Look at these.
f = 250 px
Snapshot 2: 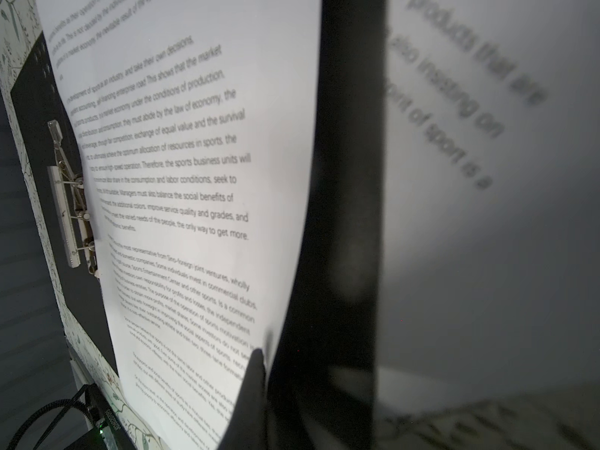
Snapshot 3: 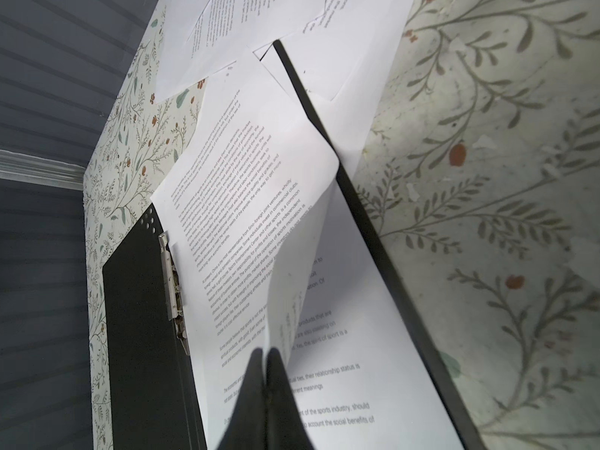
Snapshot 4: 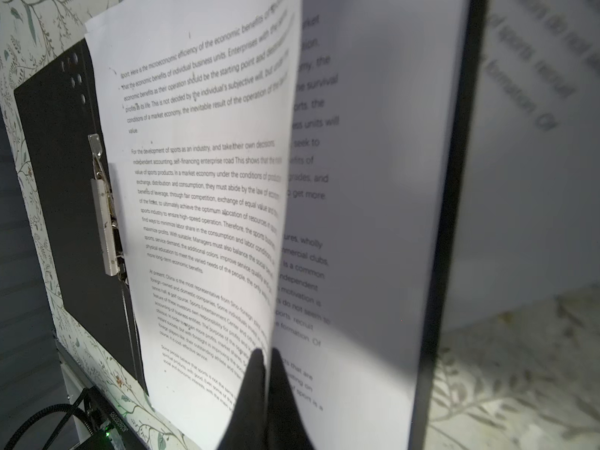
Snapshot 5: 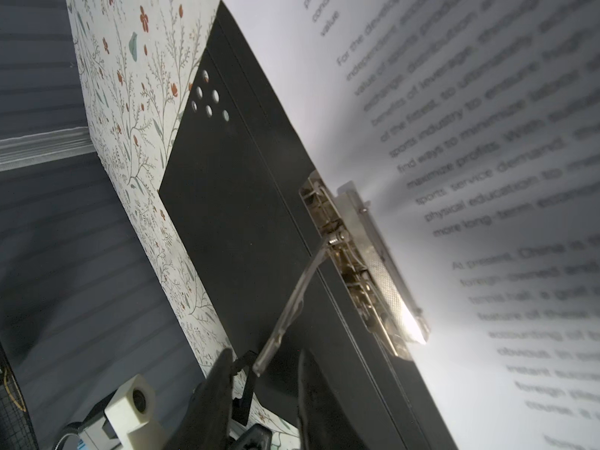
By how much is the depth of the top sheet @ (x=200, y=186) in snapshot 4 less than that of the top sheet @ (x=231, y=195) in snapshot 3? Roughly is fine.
10 centimetres
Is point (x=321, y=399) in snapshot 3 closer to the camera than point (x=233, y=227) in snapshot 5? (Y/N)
Y
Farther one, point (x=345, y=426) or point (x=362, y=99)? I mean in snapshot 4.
point (x=345, y=426)
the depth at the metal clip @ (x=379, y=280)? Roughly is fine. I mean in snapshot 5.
13 centimetres
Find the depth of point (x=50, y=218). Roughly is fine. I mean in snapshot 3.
54 centimetres
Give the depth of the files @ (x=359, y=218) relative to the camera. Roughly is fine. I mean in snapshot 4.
10 centimetres
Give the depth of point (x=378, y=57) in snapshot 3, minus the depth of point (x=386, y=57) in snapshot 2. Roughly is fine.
11 centimetres
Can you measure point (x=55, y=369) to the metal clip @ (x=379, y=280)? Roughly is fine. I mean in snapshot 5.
69 centimetres
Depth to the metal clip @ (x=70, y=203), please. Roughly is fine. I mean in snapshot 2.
16 centimetres
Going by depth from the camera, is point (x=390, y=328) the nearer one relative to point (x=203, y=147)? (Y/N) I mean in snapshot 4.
Y
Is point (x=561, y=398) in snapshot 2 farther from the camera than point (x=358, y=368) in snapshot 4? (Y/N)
N
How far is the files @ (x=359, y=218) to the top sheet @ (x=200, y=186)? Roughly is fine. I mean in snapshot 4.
9 centimetres
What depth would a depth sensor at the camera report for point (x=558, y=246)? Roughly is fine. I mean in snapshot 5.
8 centimetres
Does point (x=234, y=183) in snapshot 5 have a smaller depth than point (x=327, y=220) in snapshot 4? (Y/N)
N
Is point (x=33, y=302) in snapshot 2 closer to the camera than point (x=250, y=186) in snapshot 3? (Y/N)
N
